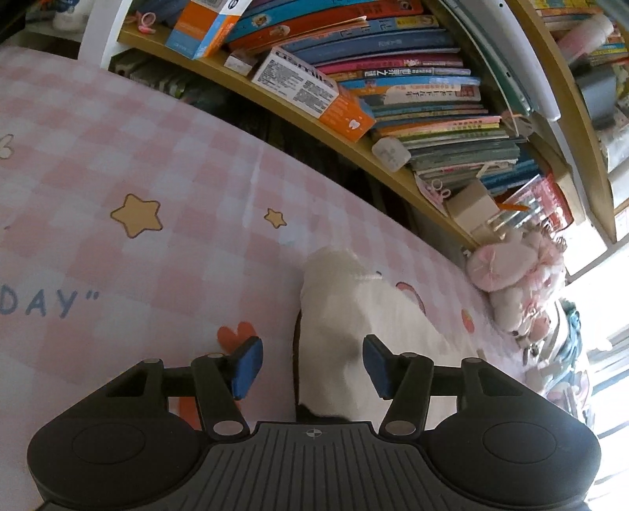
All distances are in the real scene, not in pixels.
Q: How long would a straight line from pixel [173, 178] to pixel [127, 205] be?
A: That's roughly 0.045 meters.
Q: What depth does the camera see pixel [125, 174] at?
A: Close to 0.163 meters.
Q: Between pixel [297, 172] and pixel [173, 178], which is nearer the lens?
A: Pixel [173, 178], it seems.
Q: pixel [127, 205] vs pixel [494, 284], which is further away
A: Pixel [494, 284] is further.
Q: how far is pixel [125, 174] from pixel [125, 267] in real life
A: It's about 0.073 meters.
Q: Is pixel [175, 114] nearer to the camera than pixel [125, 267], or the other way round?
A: Pixel [125, 267] is nearer the lens.
